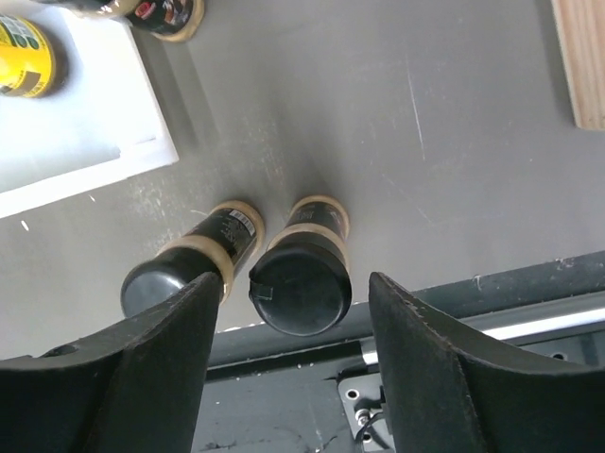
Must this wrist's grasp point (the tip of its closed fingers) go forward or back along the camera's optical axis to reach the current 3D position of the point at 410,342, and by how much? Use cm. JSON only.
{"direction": "back", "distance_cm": 5.6}

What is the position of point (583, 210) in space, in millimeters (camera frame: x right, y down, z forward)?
(172, -11, 224)

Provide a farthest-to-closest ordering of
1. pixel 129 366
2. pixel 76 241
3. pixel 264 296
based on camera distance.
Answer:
pixel 76 241
pixel 264 296
pixel 129 366

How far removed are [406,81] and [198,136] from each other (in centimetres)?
13.2

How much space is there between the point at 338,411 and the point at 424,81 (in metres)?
0.240

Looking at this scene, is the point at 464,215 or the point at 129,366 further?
the point at 464,215

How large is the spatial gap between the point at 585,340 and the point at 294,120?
23.7 centimetres

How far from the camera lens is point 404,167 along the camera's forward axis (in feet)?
0.751

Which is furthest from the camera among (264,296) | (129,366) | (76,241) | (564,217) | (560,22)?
(76,241)

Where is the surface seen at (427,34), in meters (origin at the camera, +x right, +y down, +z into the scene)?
(0.070, -0.109, 0.205)

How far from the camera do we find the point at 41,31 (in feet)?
0.698

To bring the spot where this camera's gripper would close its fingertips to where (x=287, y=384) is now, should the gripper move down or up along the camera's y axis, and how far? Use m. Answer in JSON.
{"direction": "down", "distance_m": 0.099}

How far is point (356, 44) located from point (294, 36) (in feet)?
0.120

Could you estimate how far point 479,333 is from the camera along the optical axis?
0.287 ft

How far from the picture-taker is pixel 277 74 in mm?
221

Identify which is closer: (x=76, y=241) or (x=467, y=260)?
(x=467, y=260)

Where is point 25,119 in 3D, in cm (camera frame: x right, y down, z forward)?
(-18.5, -7.4, 24.5)

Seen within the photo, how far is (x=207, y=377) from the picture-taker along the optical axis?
299mm

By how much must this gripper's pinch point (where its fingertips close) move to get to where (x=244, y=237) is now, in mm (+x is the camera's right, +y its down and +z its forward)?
(-29, -16, 60)

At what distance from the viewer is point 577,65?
191mm

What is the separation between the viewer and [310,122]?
0.227 metres

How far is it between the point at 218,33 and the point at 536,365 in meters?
0.227

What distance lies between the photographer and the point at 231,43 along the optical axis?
21.9 centimetres

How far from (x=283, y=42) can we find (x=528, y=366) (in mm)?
209

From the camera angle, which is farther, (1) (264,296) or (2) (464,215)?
(2) (464,215)

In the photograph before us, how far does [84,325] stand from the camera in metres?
0.293

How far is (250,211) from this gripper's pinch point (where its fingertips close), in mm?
98
